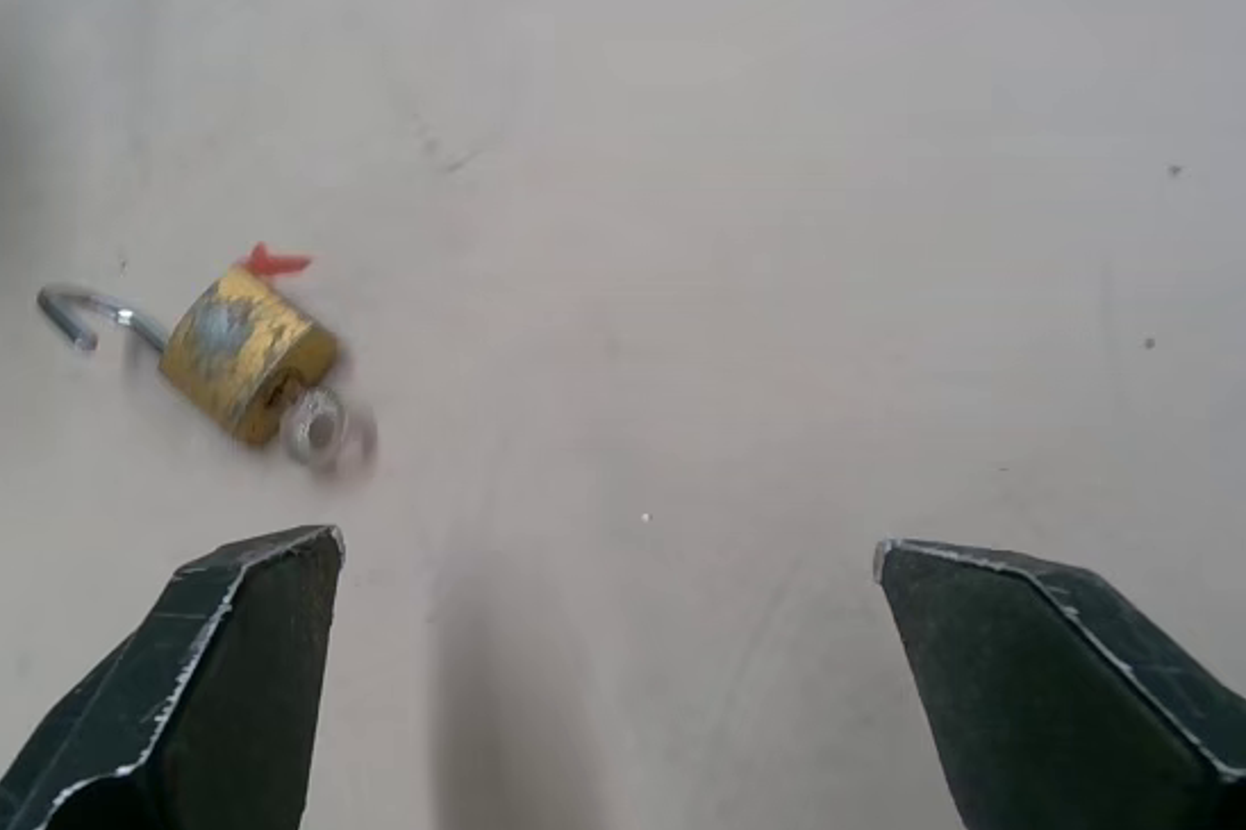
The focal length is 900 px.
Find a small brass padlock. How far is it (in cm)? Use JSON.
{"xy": [248, 355], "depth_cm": 15.3}
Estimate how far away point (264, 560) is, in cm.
7.9
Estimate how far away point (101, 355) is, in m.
0.167
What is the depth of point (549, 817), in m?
0.116
